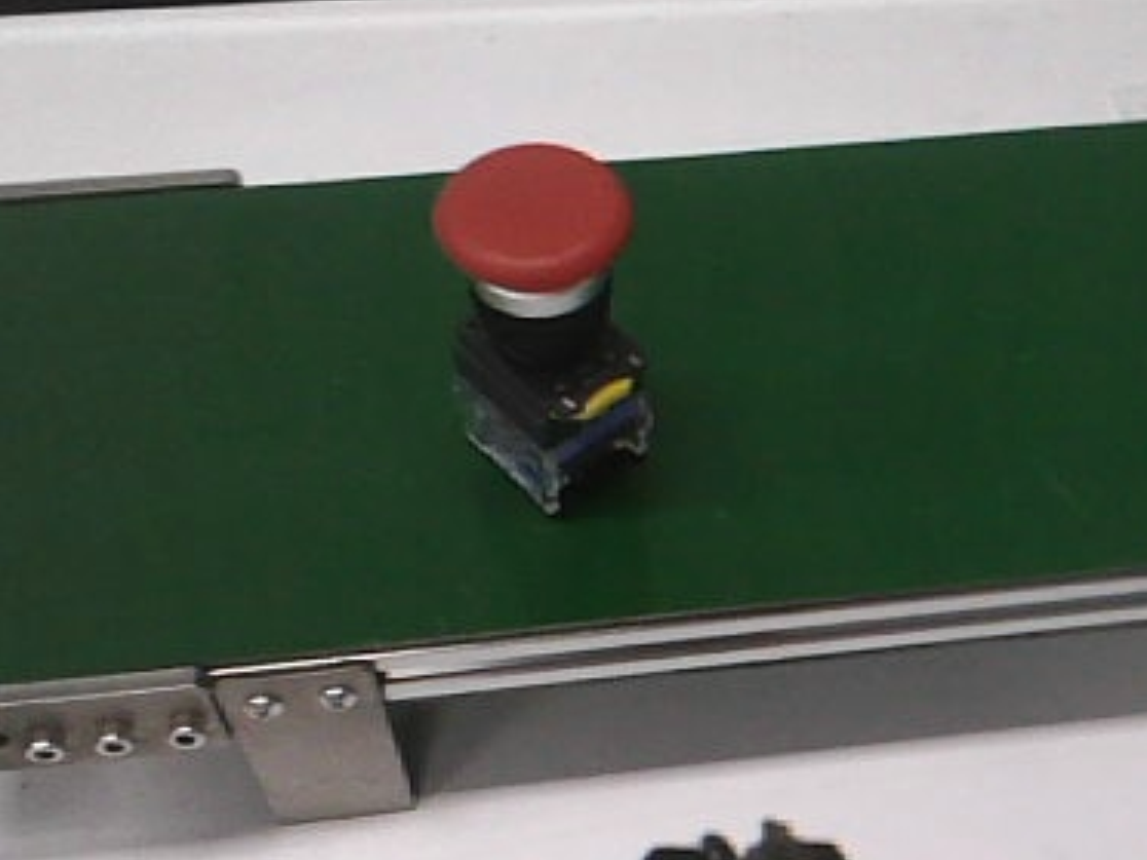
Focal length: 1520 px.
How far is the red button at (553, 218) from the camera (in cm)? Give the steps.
Actual size ≈ 3.9 cm
Edges: (433, 218), (630, 218)
Apparent size = 630 − 433 = 197 px
Distance from the camera = focal length × actual size / apparent size = 1520 × 3.9 / 197 = 30.1 cm
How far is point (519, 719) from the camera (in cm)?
40.0
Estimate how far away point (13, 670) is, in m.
0.320
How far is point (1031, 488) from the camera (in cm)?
35.6
